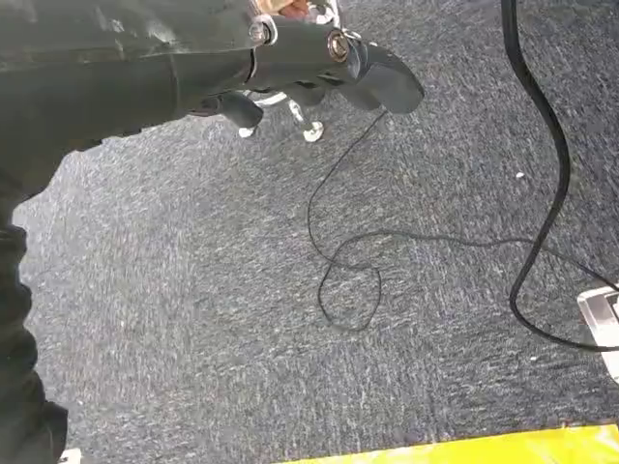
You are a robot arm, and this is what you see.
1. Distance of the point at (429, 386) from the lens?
Approx. 58.3 centimetres.
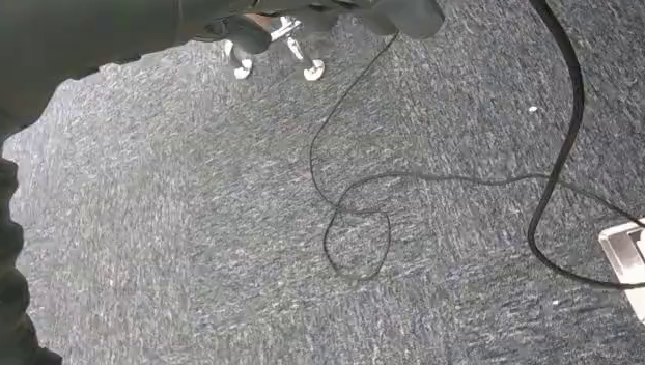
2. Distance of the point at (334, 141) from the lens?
Approx. 79.6 centimetres.
